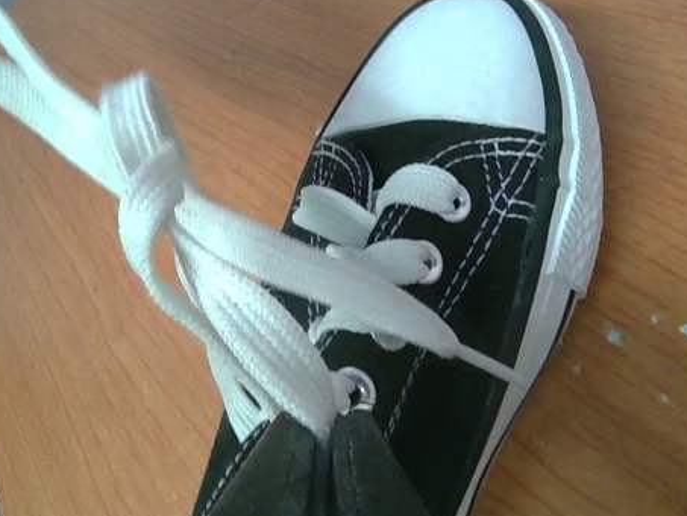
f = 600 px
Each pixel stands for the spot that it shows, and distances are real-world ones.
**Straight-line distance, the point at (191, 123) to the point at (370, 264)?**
About 188 mm apart.

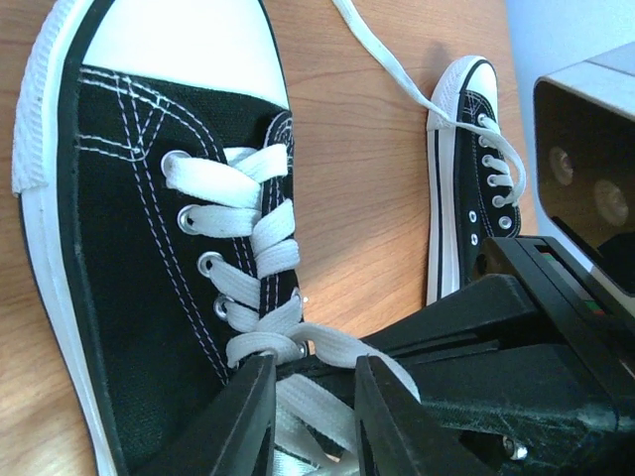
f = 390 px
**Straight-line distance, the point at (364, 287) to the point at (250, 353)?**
About 136 mm apart.

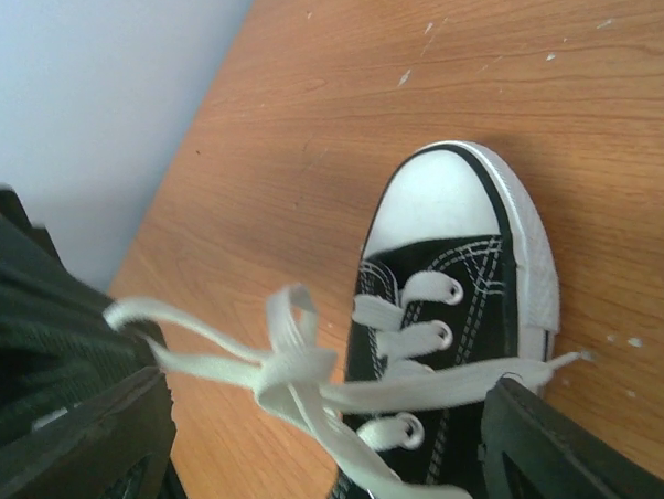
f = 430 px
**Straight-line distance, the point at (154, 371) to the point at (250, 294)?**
About 240 mm apart.

